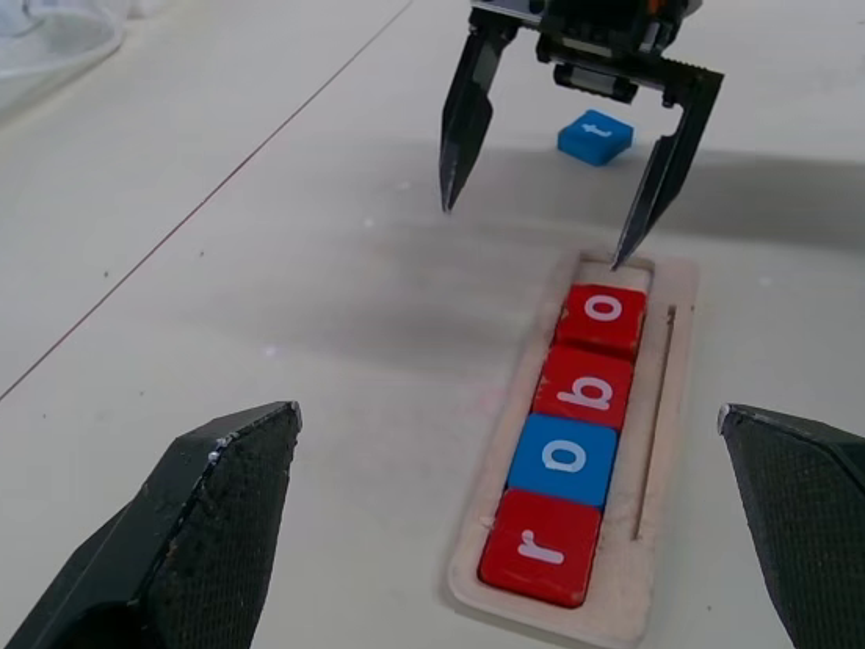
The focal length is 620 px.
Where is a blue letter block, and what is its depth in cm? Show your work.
Location: (594, 135)
Opposite edges: (567, 125), (623, 150)
Size in pixels = √((623 - 567)² + (150 - 125)²) = 61 px
True size ≈ 3.2 cm
Depth = focal length · true size / size in pixels = 620 · 3.2 / 61 = 32.5 cm
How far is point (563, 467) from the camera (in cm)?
19.3
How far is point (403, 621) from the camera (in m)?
0.168
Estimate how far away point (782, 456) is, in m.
0.085
